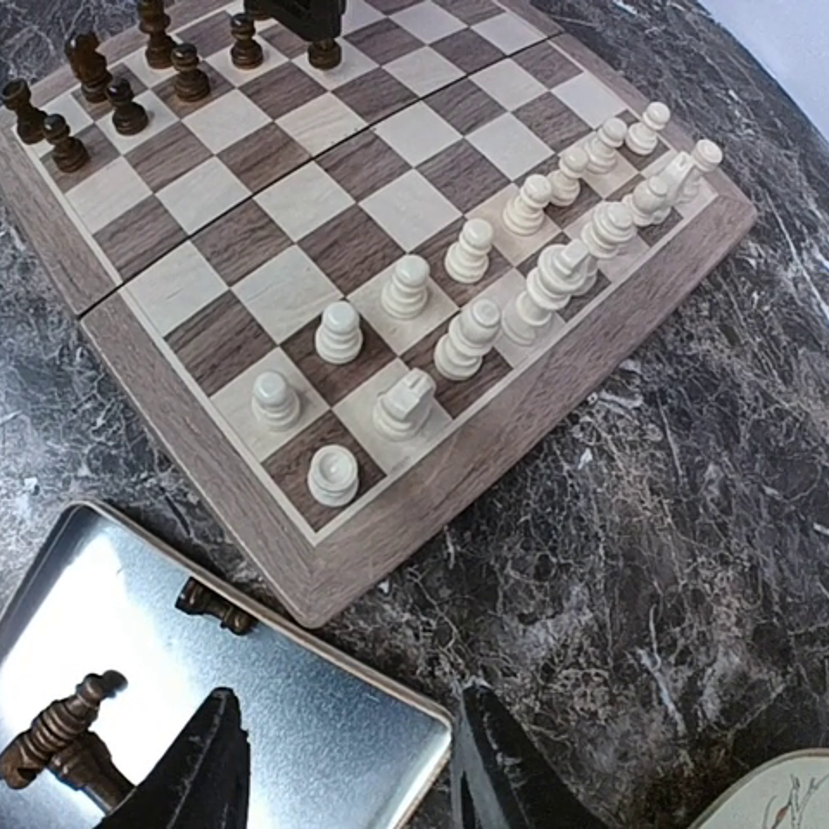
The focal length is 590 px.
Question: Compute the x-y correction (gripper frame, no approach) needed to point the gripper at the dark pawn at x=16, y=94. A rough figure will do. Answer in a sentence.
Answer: You'd move 6 in left and 5 in up.

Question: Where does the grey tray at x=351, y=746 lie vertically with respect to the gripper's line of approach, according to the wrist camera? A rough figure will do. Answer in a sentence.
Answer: Shift 4 in down to line up.

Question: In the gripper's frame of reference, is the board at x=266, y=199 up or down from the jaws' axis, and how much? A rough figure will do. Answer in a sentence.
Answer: Move 3 in up.

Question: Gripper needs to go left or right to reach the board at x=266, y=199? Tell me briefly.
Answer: Left for the board.

